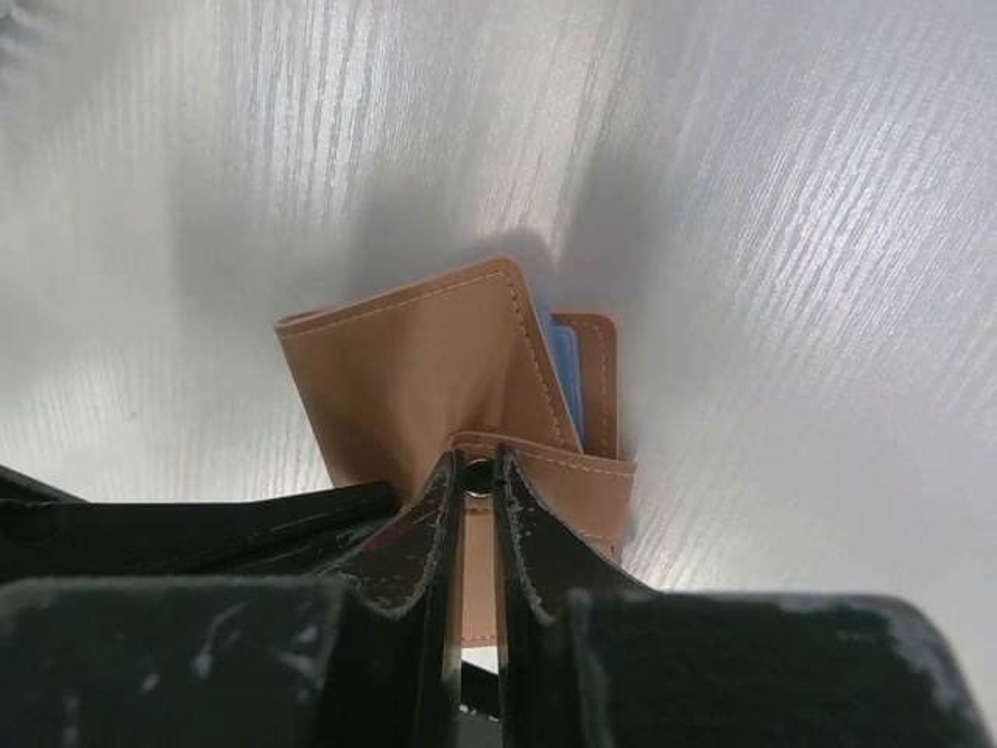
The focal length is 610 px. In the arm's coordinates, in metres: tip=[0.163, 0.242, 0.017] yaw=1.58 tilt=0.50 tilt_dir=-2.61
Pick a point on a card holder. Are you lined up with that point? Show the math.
Card holder: at (427, 366)
Where the gripper would land: (495, 438)
Error right in the image ≈ -0.016 m
Error up in the image ≈ 0.021 m
Image right, in the arm's axes = (cos(yaw), sin(yaw)) = (cos(1.58), sin(1.58)) = (-0.009, 1.000)
Image up, in the arm's axes = (-sin(yaw), cos(yaw)) = (-1.000, -0.009)
Move = error right · image right + error up · image up = -0.016 · (-0.009, 1.000) + 0.021 · (-1.000, -0.009) = (-0.021, -0.016) m
Target = tip + move = (0.163, 0.242) + (-0.021, -0.016) = (0.142, 0.226) m
Distance to move = √((-0.021)² + (-0.016)²) = 0.026 m
Lined up (within 0.02 m)? 0.026 ≥ 0.02, so no
